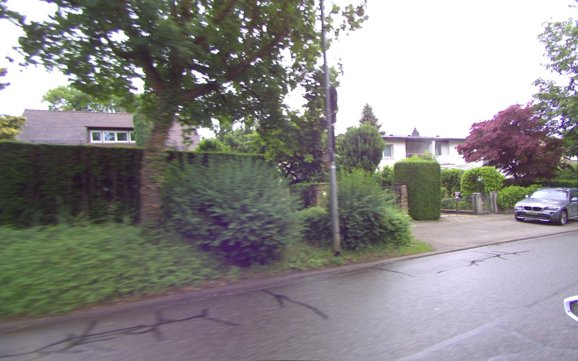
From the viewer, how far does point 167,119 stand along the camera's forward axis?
562 centimetres

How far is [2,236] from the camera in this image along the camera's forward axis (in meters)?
4.82

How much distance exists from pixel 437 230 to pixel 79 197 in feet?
36.7

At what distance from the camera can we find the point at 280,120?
7428mm

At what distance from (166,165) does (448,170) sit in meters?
26.6

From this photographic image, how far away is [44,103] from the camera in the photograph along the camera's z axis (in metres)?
35.8

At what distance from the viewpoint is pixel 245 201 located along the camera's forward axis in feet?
16.6

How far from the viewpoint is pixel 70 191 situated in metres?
7.94

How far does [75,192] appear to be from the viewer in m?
7.84

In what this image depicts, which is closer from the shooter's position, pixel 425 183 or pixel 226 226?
pixel 226 226

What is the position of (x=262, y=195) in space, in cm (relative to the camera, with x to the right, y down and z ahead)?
(-54, 24, 562)

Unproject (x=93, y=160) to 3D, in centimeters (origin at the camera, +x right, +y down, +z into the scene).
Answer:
(-533, -57, 800)

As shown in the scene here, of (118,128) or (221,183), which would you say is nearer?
(221,183)

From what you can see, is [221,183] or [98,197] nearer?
[221,183]

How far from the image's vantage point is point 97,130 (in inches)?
873

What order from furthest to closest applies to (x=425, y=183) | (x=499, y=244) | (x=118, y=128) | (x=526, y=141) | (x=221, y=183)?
1. (x=118, y=128)
2. (x=526, y=141)
3. (x=425, y=183)
4. (x=499, y=244)
5. (x=221, y=183)

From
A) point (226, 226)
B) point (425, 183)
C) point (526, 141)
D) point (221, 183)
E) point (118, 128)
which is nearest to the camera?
point (226, 226)

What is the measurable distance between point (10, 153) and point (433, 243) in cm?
1115

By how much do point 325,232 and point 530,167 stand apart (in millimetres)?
18424

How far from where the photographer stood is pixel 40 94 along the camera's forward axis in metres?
35.8

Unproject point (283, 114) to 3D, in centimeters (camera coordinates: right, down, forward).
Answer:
(-22, -176, 795)

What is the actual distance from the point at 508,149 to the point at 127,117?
3055 centimetres

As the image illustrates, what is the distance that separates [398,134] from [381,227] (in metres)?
20.7
